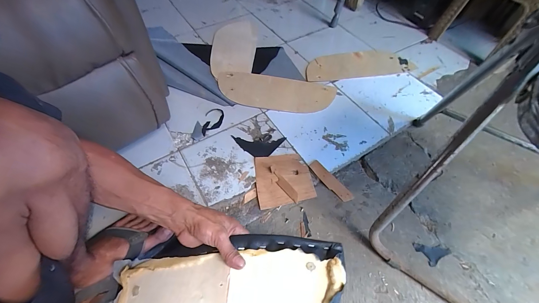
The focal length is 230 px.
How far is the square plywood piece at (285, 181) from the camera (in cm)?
65.5
